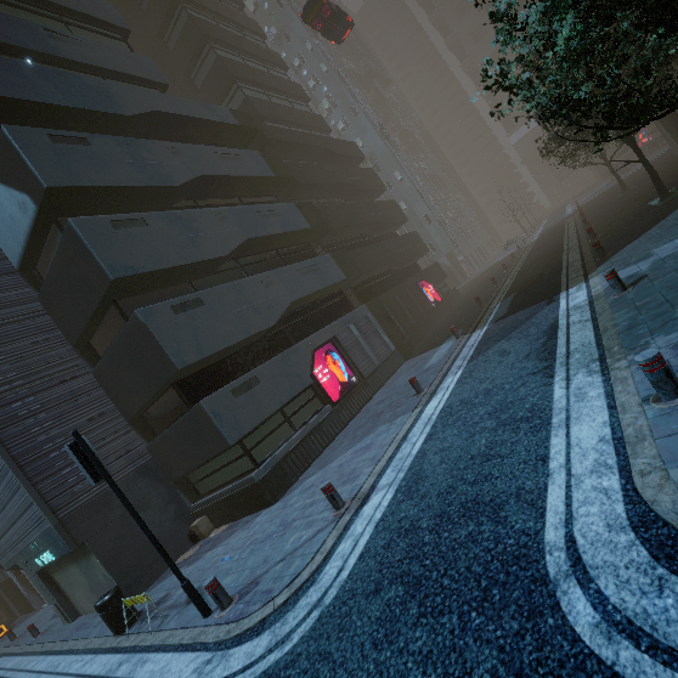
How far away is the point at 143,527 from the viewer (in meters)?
6.76

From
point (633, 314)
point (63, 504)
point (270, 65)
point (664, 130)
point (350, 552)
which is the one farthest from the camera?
point (270, 65)

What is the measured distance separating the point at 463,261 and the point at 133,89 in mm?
43050

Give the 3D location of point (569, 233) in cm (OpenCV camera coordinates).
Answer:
(1445, -655, 2418)

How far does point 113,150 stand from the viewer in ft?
42.7

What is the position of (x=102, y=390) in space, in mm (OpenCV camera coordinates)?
(-7759, 1720, 12971)

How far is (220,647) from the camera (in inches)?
224

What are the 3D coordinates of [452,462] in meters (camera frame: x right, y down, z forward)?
(1.86, 2.02, 6.22)

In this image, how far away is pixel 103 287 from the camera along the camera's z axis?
11.1 m

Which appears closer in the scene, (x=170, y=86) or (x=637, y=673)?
(x=637, y=673)

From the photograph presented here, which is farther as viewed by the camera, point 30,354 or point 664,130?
point 664,130

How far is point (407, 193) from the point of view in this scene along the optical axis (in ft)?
151

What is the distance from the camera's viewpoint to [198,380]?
12.5 meters

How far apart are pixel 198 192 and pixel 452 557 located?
16.4 m

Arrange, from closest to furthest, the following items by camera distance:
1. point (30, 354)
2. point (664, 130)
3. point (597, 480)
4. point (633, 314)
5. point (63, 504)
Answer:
1. point (597, 480)
2. point (633, 314)
3. point (63, 504)
4. point (30, 354)
5. point (664, 130)

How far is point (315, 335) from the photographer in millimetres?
15357

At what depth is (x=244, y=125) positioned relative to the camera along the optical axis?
64.3ft

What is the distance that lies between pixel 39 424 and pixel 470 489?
39.8 ft

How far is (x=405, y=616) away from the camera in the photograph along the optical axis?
12.5 ft

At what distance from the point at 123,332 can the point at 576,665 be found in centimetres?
1201

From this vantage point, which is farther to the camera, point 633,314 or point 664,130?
point 664,130

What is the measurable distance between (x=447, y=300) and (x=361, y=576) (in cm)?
2550

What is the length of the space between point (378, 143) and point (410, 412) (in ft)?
142
